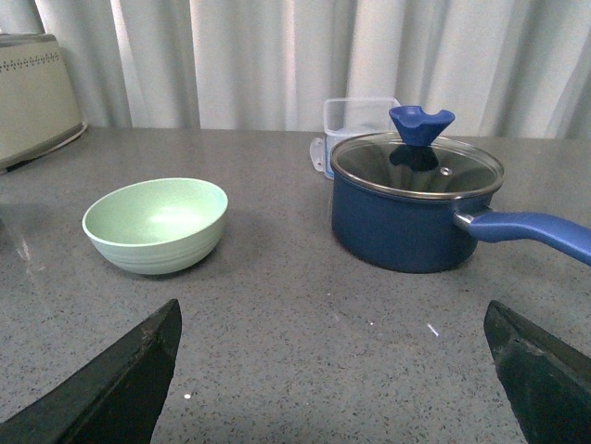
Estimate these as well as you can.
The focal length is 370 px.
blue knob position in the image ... x=421, y=124
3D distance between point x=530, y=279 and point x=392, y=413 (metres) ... 0.217
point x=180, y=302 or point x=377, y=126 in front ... point x=180, y=302
